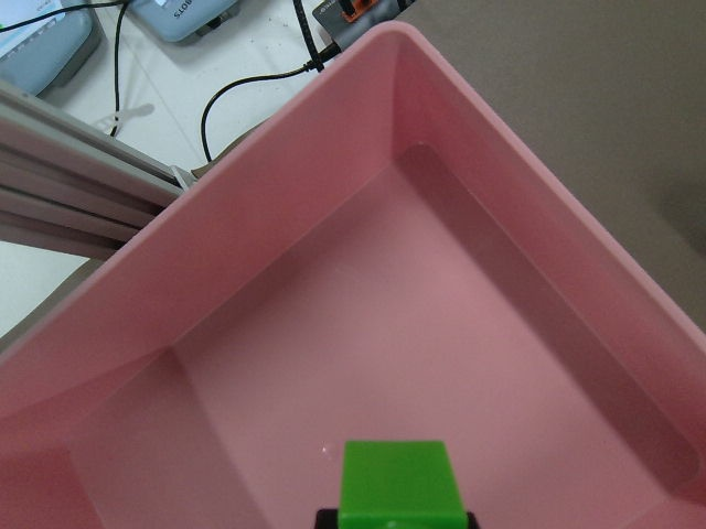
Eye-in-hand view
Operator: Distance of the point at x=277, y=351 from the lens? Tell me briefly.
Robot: Somewhere near 0.302 metres.
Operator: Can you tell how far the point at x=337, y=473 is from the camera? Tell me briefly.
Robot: Maybe 0.283 metres.
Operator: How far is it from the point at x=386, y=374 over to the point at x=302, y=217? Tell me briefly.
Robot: That's roughly 0.100 metres.
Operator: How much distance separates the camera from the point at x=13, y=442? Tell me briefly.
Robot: About 0.300 metres.
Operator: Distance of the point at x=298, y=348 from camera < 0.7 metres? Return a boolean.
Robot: True
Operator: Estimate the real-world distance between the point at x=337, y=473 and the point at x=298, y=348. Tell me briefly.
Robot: Estimated: 0.072 metres.
